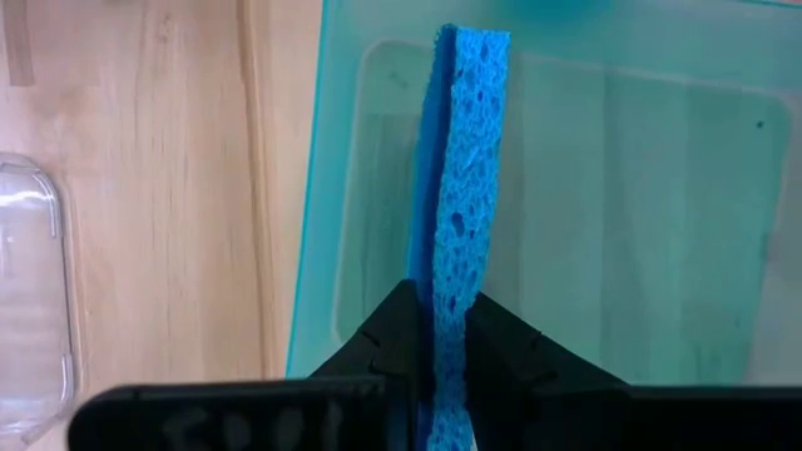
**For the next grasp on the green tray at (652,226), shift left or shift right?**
Right.

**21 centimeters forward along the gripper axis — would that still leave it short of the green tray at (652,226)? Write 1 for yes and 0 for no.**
0

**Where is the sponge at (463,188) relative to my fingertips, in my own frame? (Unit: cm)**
0.3 centimeters right, 3.3 centimeters up, 0.9 centimeters back.

